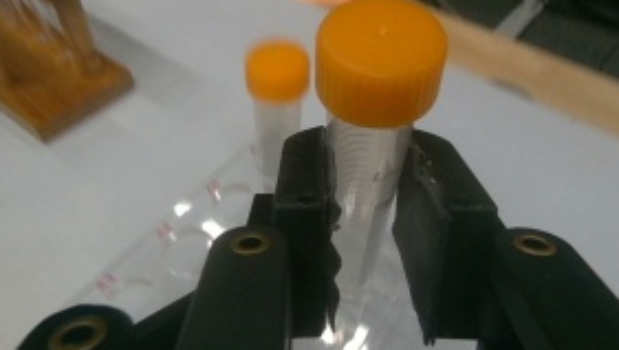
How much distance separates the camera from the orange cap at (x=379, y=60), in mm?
59mm
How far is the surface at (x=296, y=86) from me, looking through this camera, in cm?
14.7cm
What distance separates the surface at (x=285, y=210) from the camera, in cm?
7.5cm
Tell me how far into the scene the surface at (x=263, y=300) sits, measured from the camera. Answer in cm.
6.0cm
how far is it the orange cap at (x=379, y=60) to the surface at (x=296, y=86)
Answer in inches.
3.6in
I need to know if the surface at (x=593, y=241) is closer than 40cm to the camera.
yes
